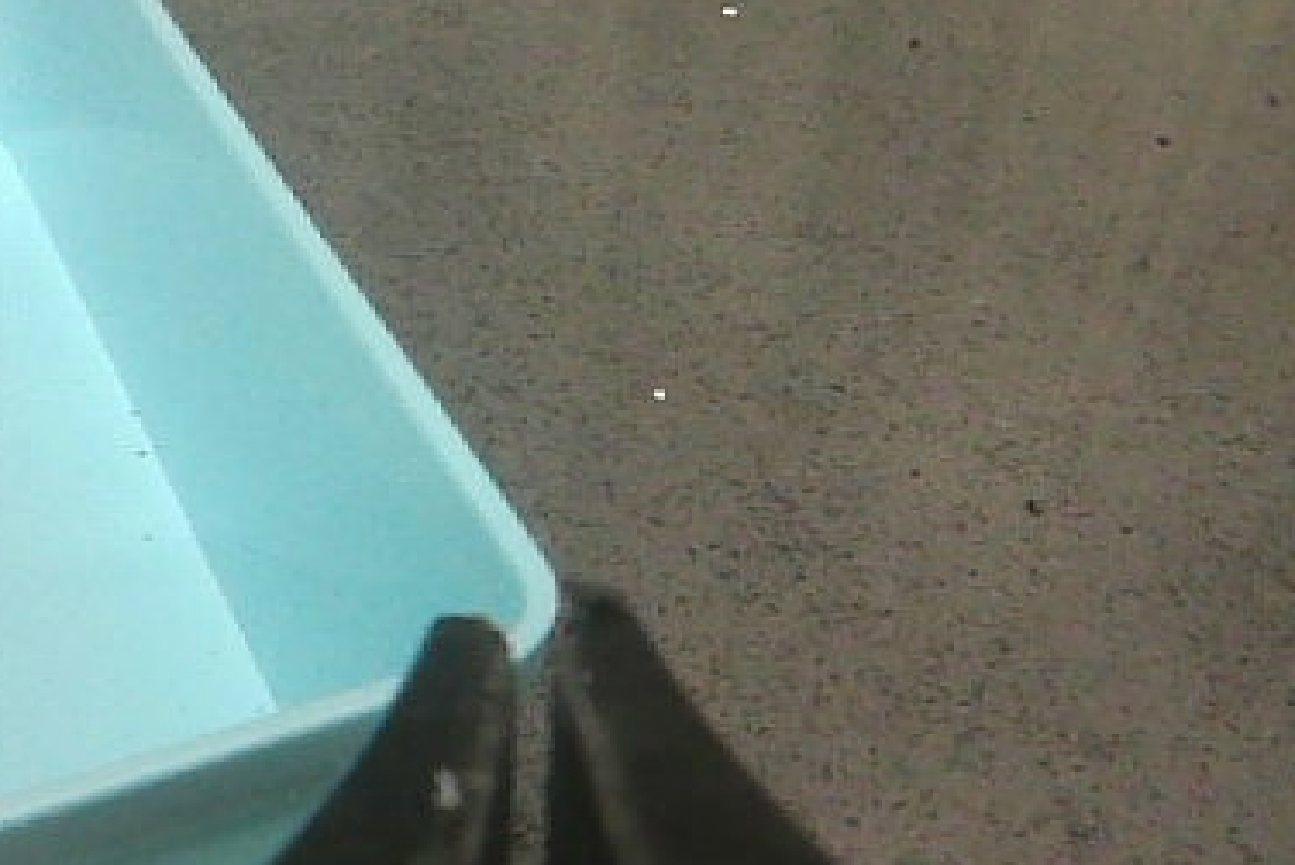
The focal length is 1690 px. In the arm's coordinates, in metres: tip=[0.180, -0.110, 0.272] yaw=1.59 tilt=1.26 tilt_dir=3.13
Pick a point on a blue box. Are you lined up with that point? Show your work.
Blue box: pixel (287, 267)
Spot straight below the gripper: below the image
Gap right in the image ≈ -0.029 m
Gap up in the image ≈ 0.151 m
Image right, in the arm's axes = (cos(yaw), sin(yaw)) = (cos(1.59), sin(1.59)) = (-0.019, 1.000)
Image up, in the arm's axes = (-sin(yaw), cos(yaw)) = (-1.000, -0.019)
Move = gap right × image right + gap up × image up = -0.029 × (-0.019, 1.000) + 0.151 × (-1.000, -0.019) = (-0.150, -0.032) m
Target = tip + move = (0.180, -0.110) + (-0.150, -0.032) = (0.030, -0.142) m
Distance to move = √((-0.150)² + (-0.032)²) = 0.153 m
Lined up (within 0.02 m)? 0.153 ≥ 0.02, so no
